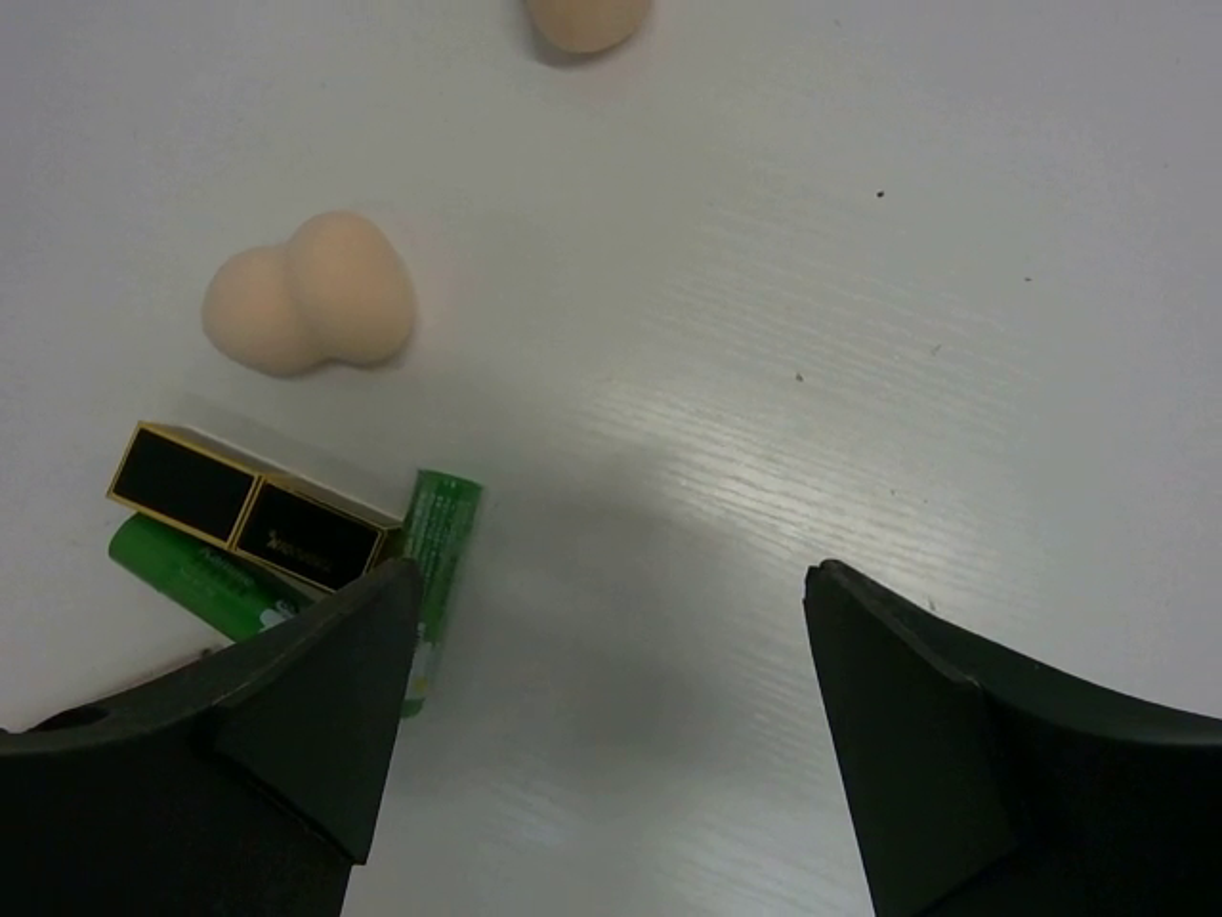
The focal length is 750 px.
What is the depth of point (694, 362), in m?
0.220
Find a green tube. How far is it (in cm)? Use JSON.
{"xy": [218, 587], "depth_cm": 20.1}
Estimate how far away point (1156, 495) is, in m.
0.219
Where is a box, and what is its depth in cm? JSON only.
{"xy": [184, 478], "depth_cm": 19.8}
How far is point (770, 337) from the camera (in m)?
0.221
